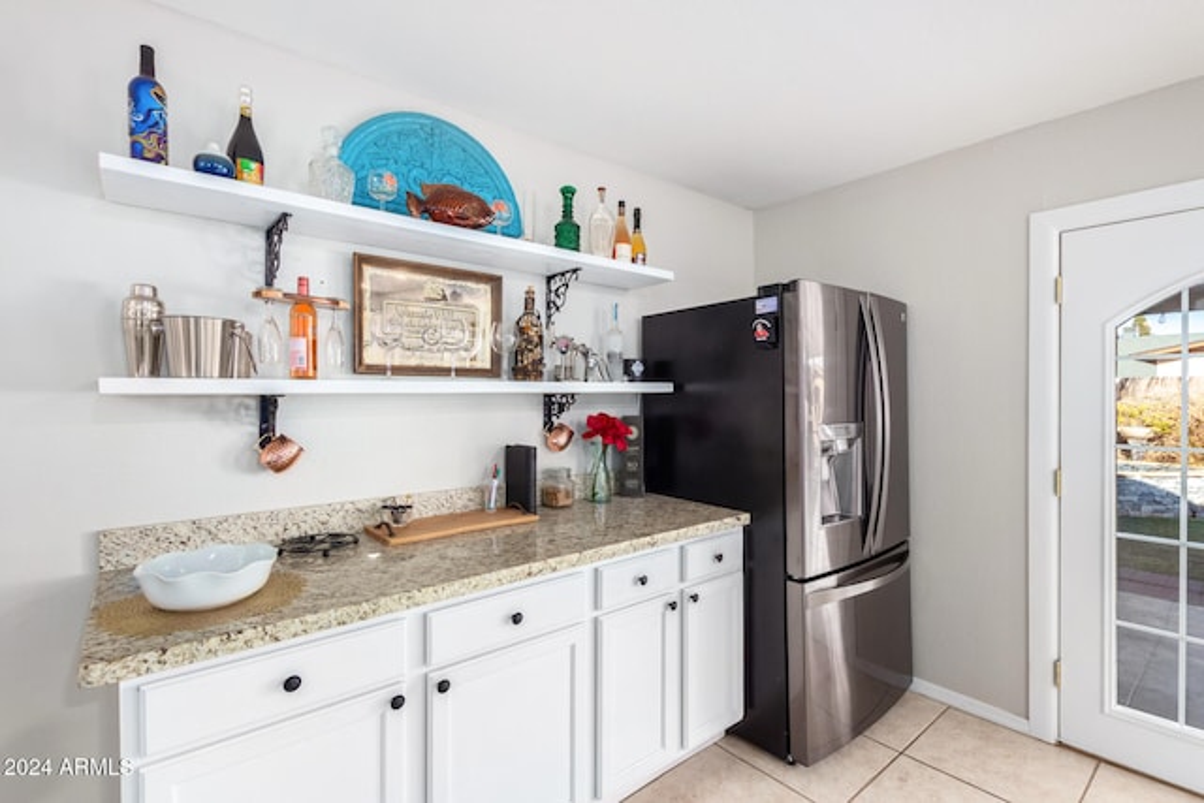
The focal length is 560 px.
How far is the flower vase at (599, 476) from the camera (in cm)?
234.6
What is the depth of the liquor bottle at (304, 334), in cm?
162.3
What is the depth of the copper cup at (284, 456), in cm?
163.6
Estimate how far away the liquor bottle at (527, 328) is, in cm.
214.3
